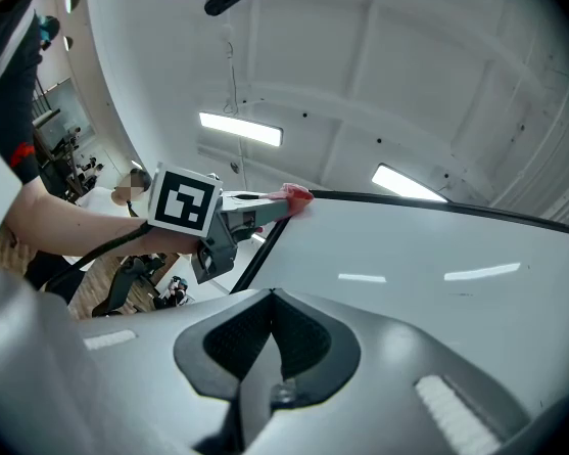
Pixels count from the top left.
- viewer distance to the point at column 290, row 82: 1.5m.
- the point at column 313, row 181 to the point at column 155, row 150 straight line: 3.1m.
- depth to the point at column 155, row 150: 2.2m.
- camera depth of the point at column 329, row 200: 0.3m.
